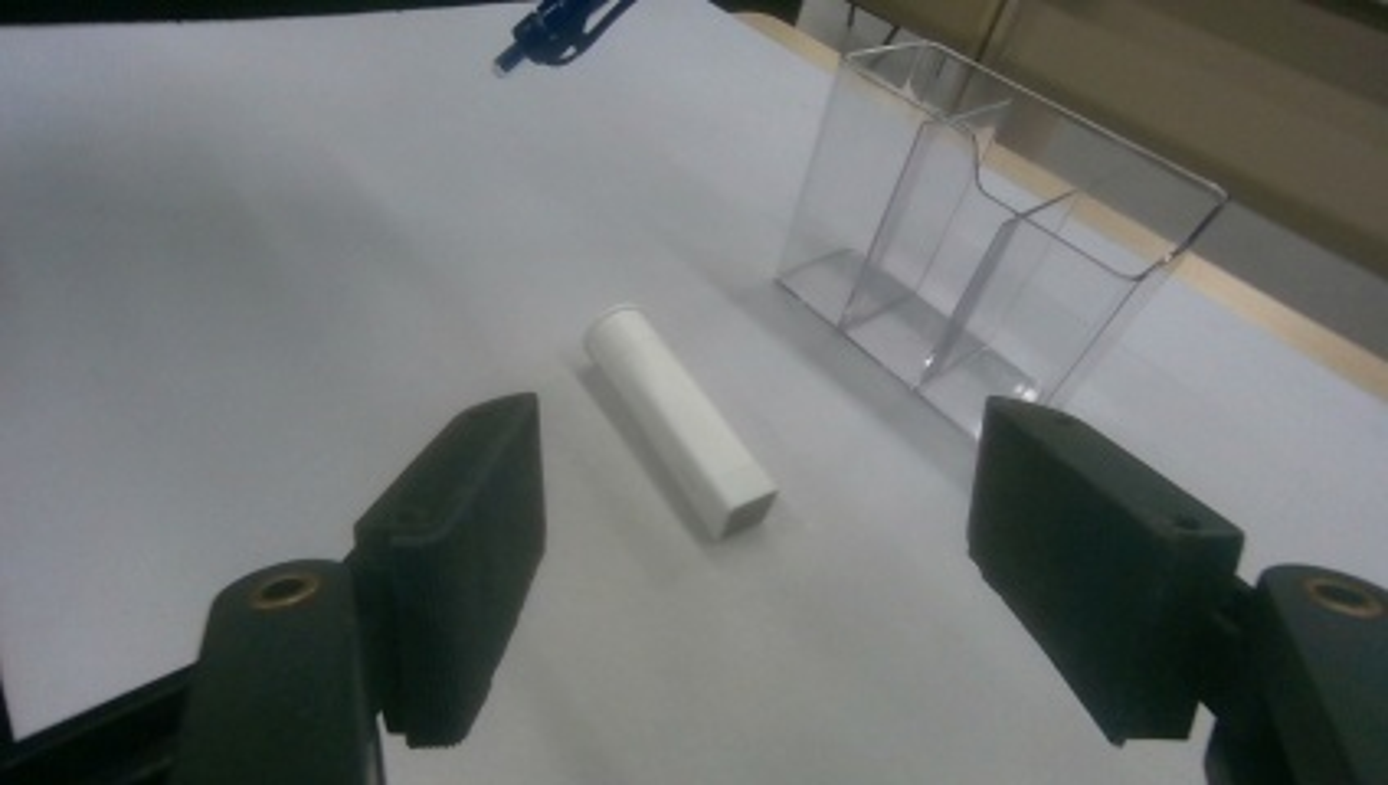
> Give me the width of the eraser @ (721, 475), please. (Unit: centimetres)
About 2.3 cm.
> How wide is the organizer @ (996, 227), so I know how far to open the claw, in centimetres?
About 12.6 cm.
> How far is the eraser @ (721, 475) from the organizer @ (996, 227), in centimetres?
About 12.2 cm.
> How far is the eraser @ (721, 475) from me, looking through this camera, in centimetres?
About 21.6 cm.
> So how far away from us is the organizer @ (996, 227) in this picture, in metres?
About 0.233 m.
